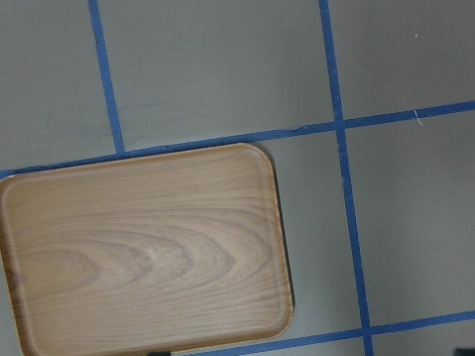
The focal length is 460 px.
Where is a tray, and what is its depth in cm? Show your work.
Position in the image: (135, 257)
Edges: (6, 275), (281, 237)
Apparent size = sqrt((281 - 6)**2 + (275 - 237)**2) = 278 px
True size ~ 31.2 cm
Depth = focal length * true size / apparent size = 460 * 31.2 / 278 = 51.6 cm
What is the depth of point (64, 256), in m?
0.517
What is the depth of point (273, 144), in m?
0.513
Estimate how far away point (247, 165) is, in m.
0.512
